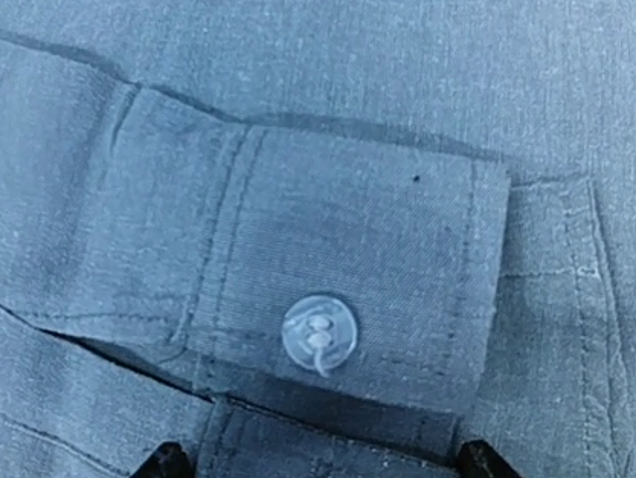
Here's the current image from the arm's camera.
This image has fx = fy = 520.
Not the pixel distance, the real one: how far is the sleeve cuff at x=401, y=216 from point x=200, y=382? Approximately 4.9 cm
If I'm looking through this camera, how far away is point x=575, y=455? Approximately 8.7 cm
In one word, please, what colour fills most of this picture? Blue
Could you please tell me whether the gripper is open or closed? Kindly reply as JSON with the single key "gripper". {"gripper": "open"}
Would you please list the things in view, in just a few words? Stitched cloth garment, cuff, button, gripper tips
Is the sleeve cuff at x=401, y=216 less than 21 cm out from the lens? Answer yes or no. Yes
